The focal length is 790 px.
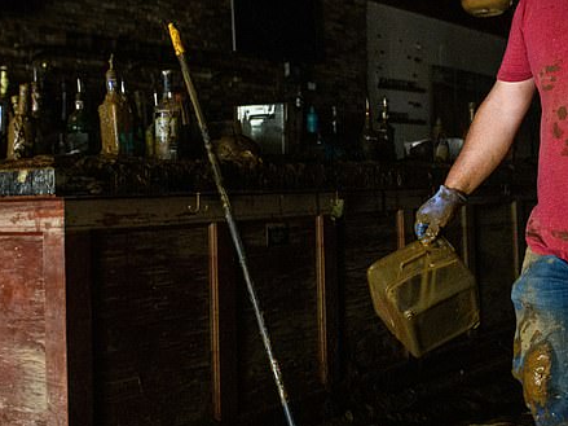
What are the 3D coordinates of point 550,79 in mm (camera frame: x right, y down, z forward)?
(668, -334, 1945)

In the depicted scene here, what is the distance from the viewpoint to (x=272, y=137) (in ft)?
15.2

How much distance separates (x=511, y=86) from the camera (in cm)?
215

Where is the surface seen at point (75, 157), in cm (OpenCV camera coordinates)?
(-68, -18, 264)

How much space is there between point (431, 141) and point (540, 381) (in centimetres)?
369

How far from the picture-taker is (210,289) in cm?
296

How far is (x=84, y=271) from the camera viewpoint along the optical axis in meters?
2.53

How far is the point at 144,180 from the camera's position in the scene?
8.76 feet

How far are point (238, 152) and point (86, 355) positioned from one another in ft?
3.52

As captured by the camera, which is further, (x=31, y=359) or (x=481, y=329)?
(x=481, y=329)

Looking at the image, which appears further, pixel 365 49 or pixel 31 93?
pixel 365 49

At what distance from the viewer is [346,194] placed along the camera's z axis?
358 cm

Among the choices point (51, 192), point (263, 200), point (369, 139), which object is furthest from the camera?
point (369, 139)

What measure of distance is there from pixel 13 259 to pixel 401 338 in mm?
1304

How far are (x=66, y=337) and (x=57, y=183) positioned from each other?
48 centimetres

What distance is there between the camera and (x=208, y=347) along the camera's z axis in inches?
116

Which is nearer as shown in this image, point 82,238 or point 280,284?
point 82,238

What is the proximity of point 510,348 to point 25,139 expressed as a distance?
9.95 ft

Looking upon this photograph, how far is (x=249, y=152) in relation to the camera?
128 inches

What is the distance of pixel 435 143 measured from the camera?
544 centimetres

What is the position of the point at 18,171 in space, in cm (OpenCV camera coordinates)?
(-83, -13, 252)

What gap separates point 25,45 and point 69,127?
68.3 inches

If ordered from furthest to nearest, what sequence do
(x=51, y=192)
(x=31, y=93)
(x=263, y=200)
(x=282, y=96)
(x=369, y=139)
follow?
(x=282, y=96)
(x=369, y=139)
(x=31, y=93)
(x=263, y=200)
(x=51, y=192)
